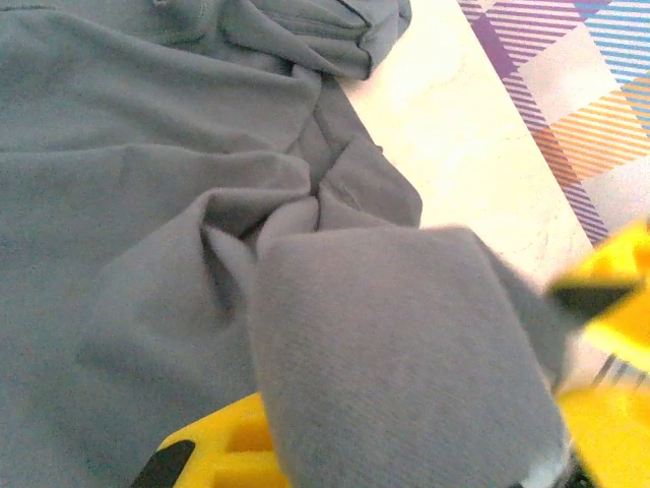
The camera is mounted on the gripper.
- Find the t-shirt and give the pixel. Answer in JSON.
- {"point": [132, 153]}
